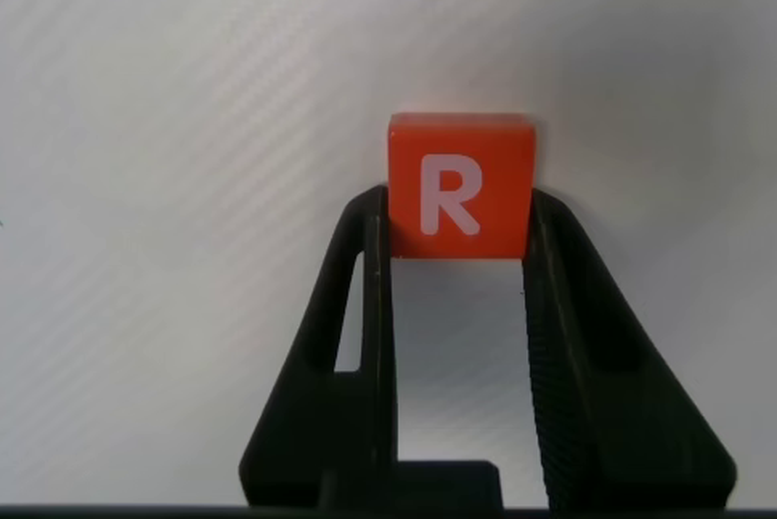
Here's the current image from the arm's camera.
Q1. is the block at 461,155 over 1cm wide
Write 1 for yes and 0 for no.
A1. 1

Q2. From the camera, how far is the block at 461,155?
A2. 10.0cm.

